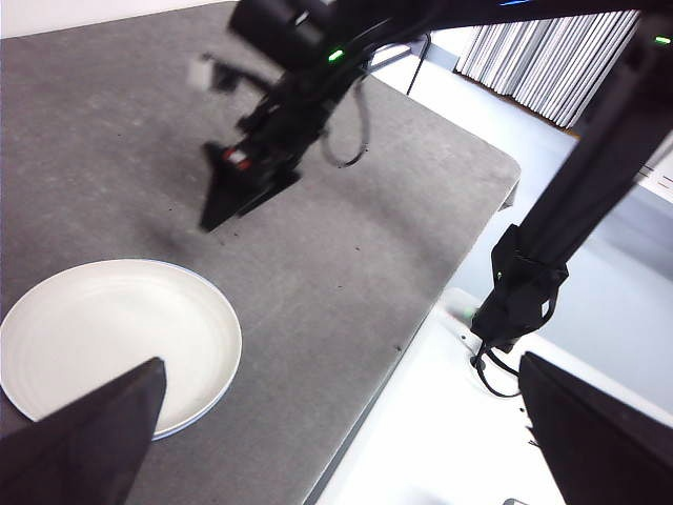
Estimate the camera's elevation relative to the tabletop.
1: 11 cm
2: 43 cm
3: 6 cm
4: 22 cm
2
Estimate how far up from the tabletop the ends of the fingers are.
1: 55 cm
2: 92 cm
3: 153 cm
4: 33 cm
4
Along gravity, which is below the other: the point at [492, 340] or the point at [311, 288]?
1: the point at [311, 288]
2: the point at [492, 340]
1
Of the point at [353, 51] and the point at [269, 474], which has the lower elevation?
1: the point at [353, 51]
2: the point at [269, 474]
2
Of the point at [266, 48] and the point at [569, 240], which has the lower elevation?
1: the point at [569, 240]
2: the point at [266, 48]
1
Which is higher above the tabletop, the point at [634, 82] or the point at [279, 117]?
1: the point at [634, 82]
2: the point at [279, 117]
1
